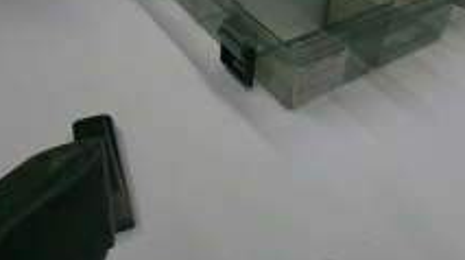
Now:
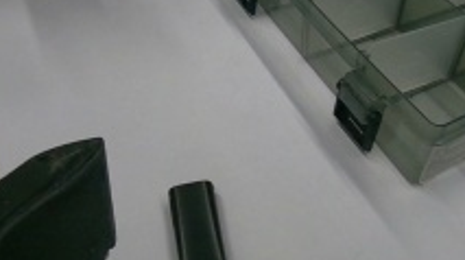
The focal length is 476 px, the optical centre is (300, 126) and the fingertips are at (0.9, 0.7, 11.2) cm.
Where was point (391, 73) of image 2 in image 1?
[264, 18]
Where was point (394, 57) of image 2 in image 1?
[266, 6]
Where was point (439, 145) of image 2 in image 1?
[300, 66]
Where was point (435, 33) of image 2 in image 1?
out of view
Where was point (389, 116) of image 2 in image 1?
[263, 53]
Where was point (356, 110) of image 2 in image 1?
[234, 50]
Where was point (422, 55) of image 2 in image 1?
[293, 6]
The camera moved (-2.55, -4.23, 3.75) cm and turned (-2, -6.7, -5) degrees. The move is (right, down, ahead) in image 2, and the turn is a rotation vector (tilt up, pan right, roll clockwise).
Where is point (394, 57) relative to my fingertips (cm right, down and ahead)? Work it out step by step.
Same point in image 1: (266, 6)
Lens distortion: small
Corrected for the turn = (266, 6) rotated by (2, 6.7, 5) degrees = (333, -12)
Disparity in y = -12 - 57 = -69 px
Pixels from centre = -12 - 126 = -138 px
Depth = (focal length * move down - pixels from centre * move ahead) / disparity = (476 * (-4.23) - (-138) * 3.75) / (-69) = (-2013.48 - (-517.5)) / (-69) = -1495.98 / (-69) = 21.7 cm
Right of the camera = (x - centre x) * depth / focal length = (394 - 300) * 21.7 / 476 = 4.3 cm
Down from the camera = (y - centre y) * depth / focal length = (57 - 126) * 21.7 / 476 = -3.1 cm
Offset = (right, down, depth) - fingertips = (4.3, -3.1, 21.7) - (0.9, 0.7, 11.2) = (3.4, -3.8, 10.5) cm
If I closed now, would that point be between the fingertips? no
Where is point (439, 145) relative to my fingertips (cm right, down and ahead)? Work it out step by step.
Same point in image 1: (300, 66)
Lens distortion: small
Corrected for the turn = (300, 66) rotated by (2, 6.7, 5) degrees = (362, 51)
Disparity in y = 51 - 145 = -94 px
Pixels from centre = 51 - 126 = -75 px
Depth = (focal length * move down - pixels from centre * move ahead) / disparity = (476 * (-4.23) - (-75) * 3.75) / (-94) = (-2013.48 - (-281.25)) / (-94) = -1732.23 / (-94) = 18.4 cm
Right of the camera = (x - centre x) * depth / focal length = (439 - 300) * 18.4 / 476 = 5.4 cm
Down from the camera = (y - centre y) * depth / focal length = (145 - 126) * 18.4 / 476 = 0.7 cm
Offset = (right, down, depth) - fingertips = (5.4, 0.7, 18.4) - (0.9, 0.7, 11.2) = (4.5, 0.0, 7.2) cm
If I closed now, would that point be between the fingertips? no
